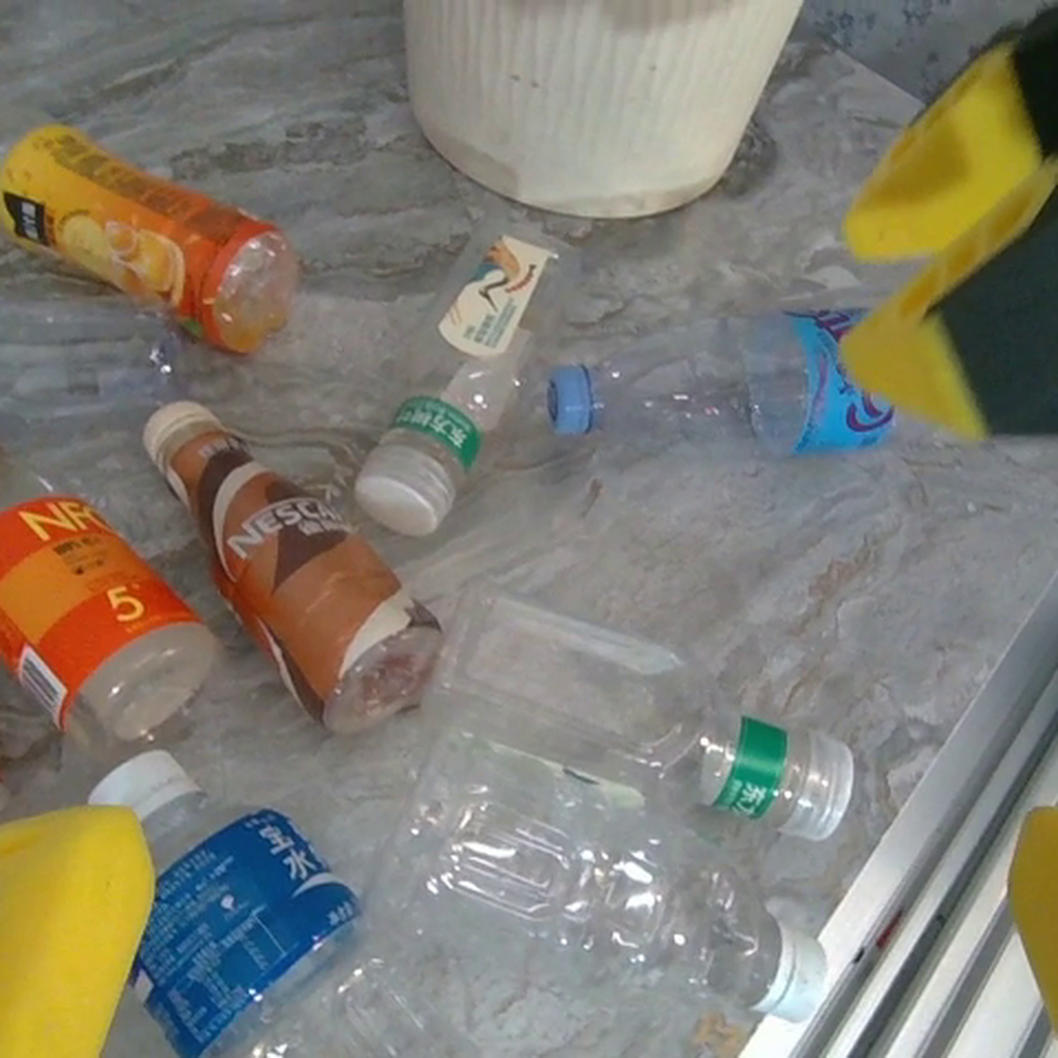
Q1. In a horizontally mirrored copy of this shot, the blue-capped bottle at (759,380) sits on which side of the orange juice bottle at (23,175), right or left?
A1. left

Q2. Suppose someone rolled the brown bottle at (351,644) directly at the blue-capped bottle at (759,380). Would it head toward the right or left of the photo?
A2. right

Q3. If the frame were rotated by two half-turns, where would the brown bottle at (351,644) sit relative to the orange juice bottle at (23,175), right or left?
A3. right

